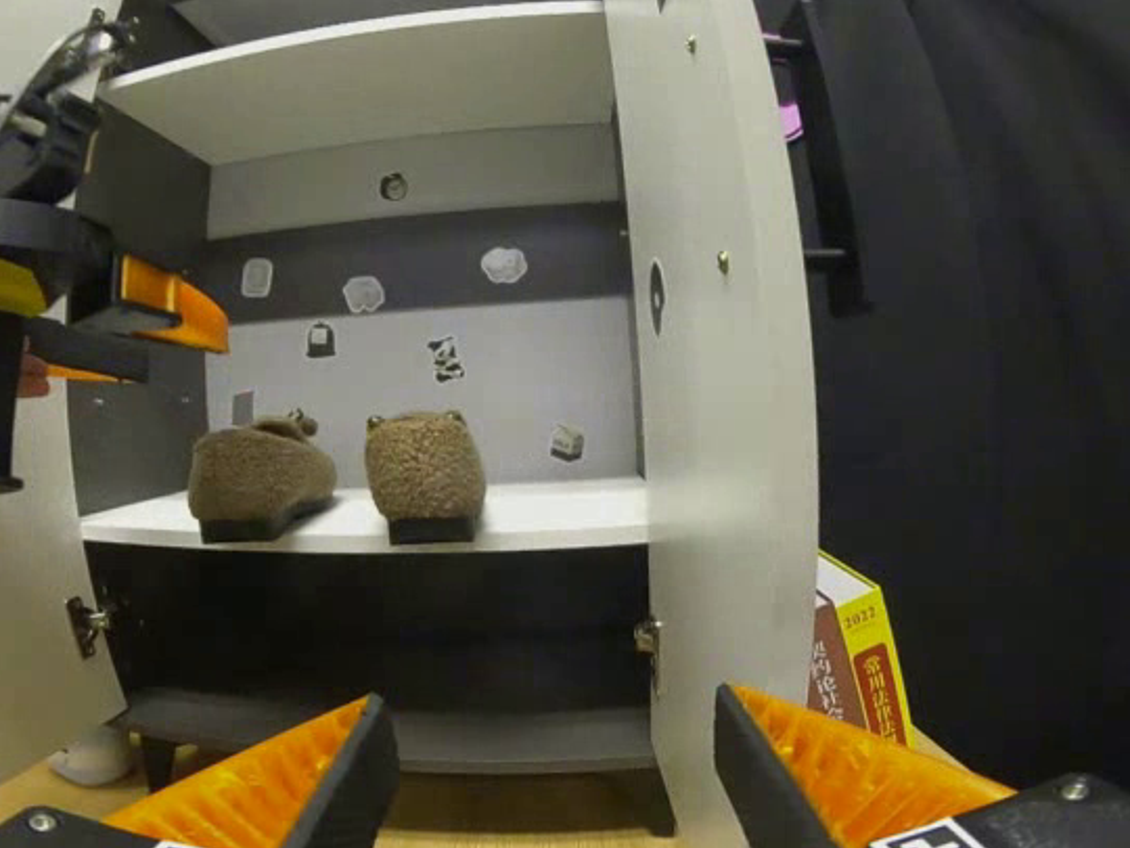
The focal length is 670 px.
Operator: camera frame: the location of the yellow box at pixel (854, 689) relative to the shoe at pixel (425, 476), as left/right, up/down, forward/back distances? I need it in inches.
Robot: 13.0 right, 8.6 down, 1.6 forward
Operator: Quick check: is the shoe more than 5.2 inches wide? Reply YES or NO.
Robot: NO
